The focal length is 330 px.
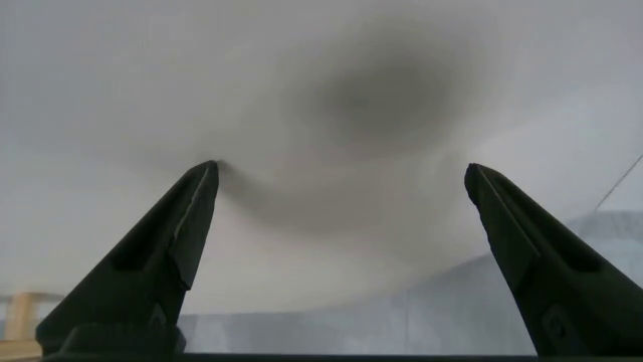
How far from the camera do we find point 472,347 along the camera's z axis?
1.814ft

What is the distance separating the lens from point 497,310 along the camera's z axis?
21.77 inches

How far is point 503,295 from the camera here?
555 mm

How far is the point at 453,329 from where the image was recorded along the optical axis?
1.898 feet

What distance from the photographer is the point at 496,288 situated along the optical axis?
22.17 inches
